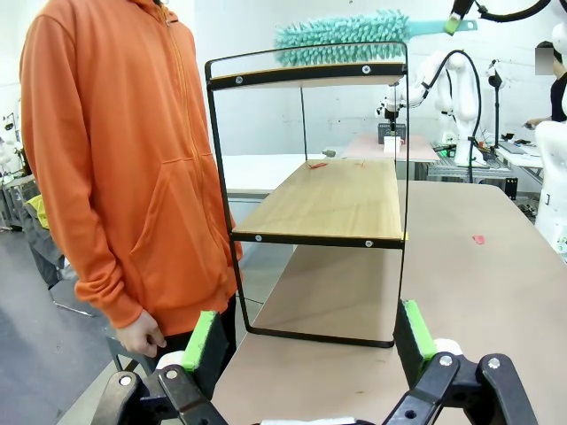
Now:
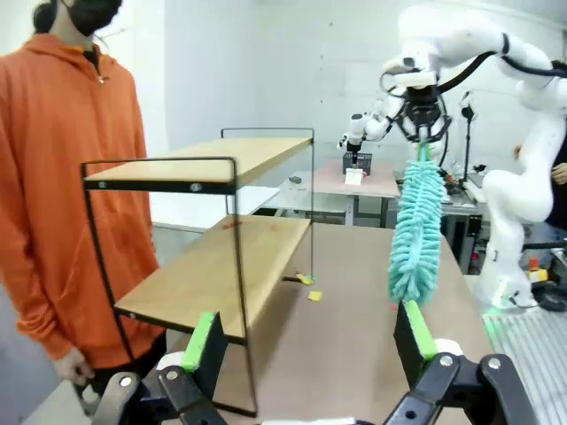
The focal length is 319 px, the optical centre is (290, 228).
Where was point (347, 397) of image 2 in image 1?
[469, 320]
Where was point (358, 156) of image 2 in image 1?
[395, 124]
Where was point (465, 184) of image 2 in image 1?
[497, 151]
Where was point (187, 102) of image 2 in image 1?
hidden
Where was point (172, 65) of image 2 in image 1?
[201, 43]
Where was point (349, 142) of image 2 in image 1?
[387, 110]
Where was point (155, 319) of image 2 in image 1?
[289, 235]
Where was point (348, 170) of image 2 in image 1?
[386, 138]
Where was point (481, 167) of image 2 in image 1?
[509, 136]
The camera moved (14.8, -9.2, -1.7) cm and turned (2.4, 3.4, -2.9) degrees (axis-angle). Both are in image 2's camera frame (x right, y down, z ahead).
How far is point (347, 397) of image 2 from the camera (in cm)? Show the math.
In image 1: (469, 320)
Lens distortion: too large to triangulate
Depth ≈ 44.0 cm
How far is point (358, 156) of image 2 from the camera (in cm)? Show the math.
In image 1: (395, 124)
Lens distortion: too large to triangulate
Depth ≈ 195.4 cm
